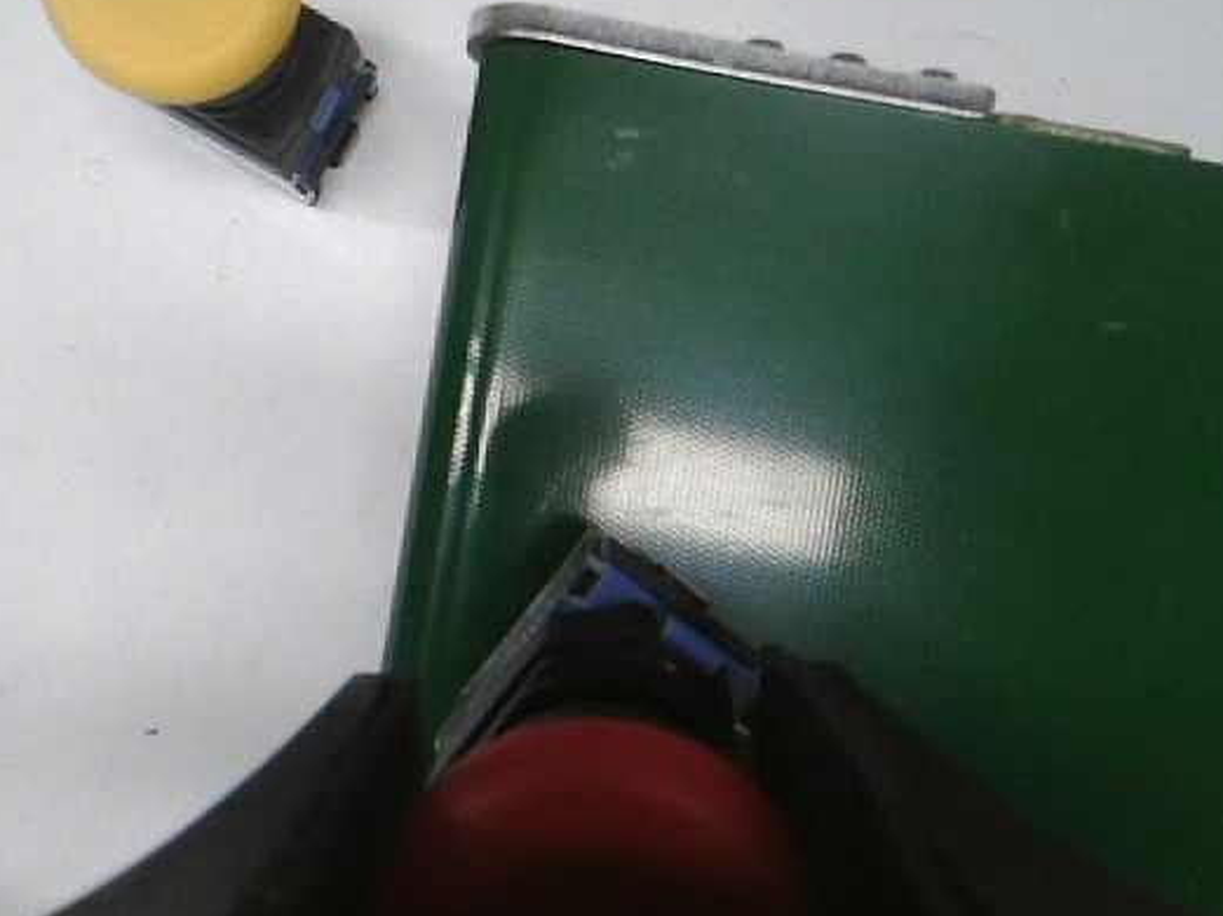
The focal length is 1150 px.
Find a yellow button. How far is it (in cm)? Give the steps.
Position in the image: (172, 34)
Endpoints: (59, 34), (289, 34)
Size in pixels = 289 - 59 = 230 px
Physical size ≈ 3.3 cm
Depth = focal length · physical size / size in pixels = 1150 · 3.3 / 230 = 16.5 cm
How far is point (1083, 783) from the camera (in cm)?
18.3
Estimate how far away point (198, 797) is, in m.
0.247
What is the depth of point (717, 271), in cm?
17.8
